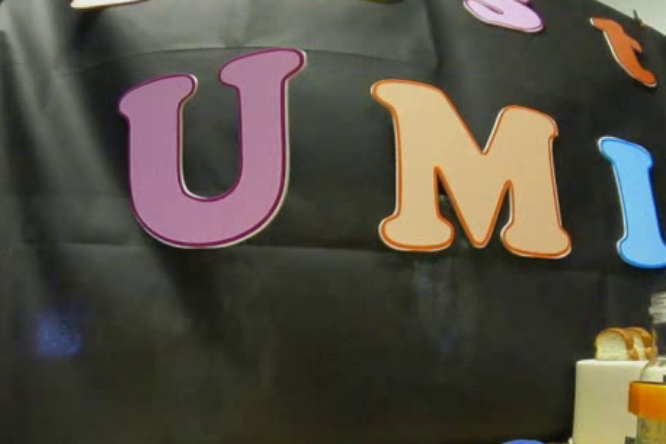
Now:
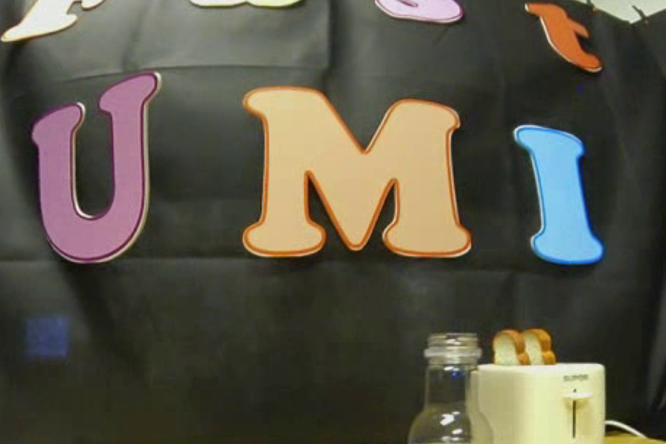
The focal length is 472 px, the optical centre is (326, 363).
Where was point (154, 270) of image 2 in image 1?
[272, 258]
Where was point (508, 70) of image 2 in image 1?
[587, 82]
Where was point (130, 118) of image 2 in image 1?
[265, 95]
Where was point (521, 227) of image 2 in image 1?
[608, 232]
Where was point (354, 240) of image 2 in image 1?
[478, 238]
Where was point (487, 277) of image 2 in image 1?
[582, 278]
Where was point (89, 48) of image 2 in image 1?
[182, 21]
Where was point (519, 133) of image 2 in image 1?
[602, 143]
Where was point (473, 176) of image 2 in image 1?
[569, 182]
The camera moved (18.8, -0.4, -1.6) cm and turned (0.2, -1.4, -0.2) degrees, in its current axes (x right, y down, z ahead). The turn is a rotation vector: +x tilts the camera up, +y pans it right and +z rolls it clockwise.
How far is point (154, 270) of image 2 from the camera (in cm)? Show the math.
Match in image 1: (272, 258)
Lens distortion: too large to triangulate
Depth by eye ≈ 61.6 cm
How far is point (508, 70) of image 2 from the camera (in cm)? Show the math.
Match in image 1: (587, 82)
Lens distortion: too large to triangulate
Depth by eye ≈ 64.5 cm
